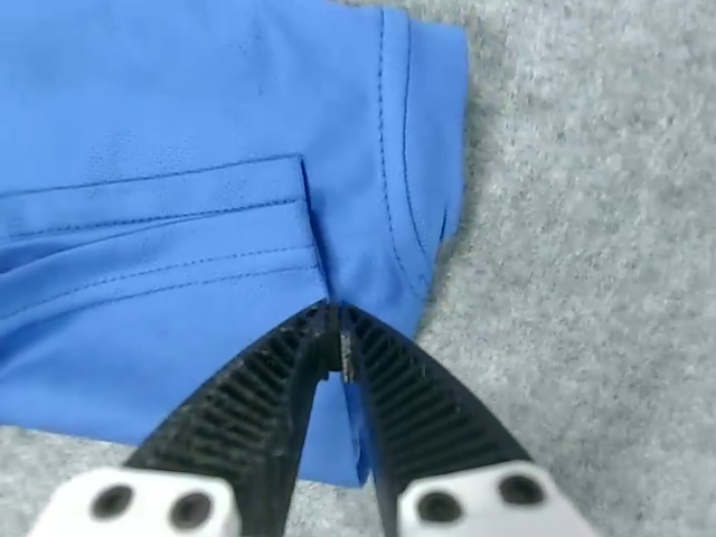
front-most of the spot at (190, 363), the spot at (184, 511) ... the spot at (184, 511)
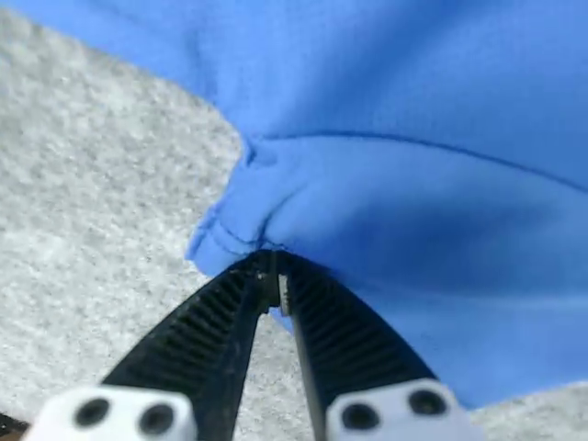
front-most of the spot at (62, 284), the spot at (503, 90) ... the spot at (503, 90)
